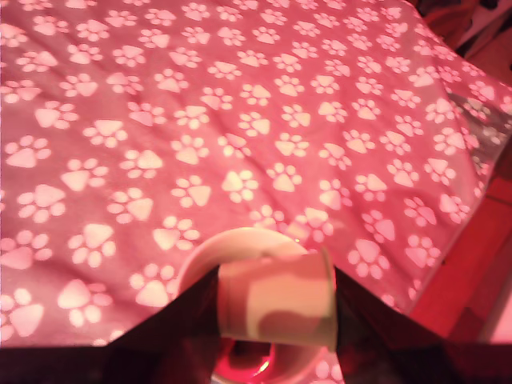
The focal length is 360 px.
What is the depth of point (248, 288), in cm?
11.1
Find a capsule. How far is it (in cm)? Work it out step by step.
Pixel: (276, 297)
Edges: (275, 257), (277, 343)
Apparent size = √((277 - 275)² + (343 - 257)²) = 86 px
Real size ≈ 2.6 cm
Distance from the camera = focal length · real size / apparent size = 360 · 2.6 / 86 = 10.9 cm
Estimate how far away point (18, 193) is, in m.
0.270
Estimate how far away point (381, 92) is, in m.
0.427
